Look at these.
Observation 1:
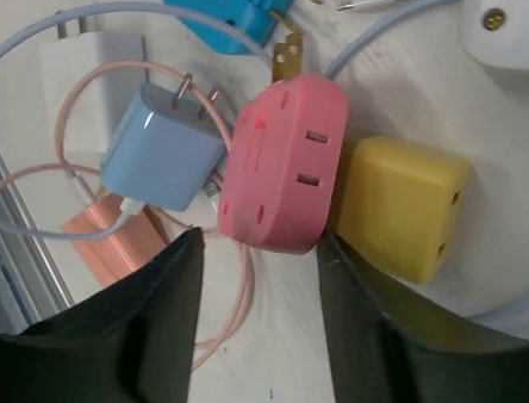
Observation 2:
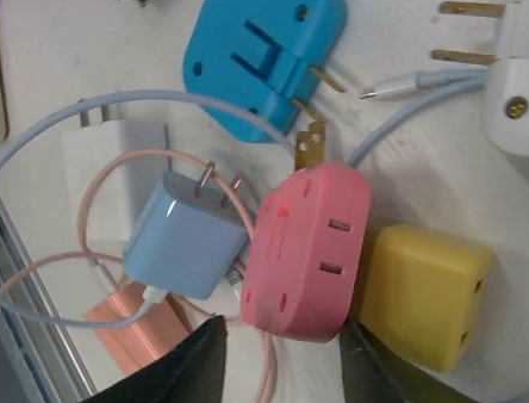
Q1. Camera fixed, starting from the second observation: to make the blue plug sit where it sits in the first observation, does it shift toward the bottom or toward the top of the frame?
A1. toward the top

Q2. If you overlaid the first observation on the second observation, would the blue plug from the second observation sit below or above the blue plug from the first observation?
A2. below

